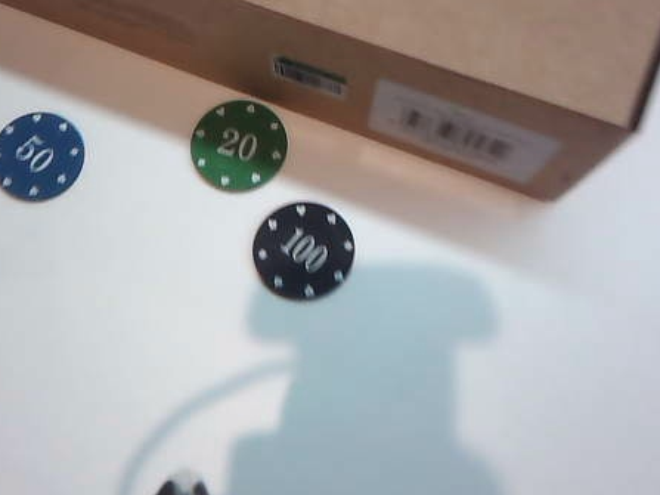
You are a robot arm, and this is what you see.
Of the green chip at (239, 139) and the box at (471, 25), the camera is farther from the green chip.
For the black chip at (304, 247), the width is 38 mm.
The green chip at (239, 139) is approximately 38 mm in width.
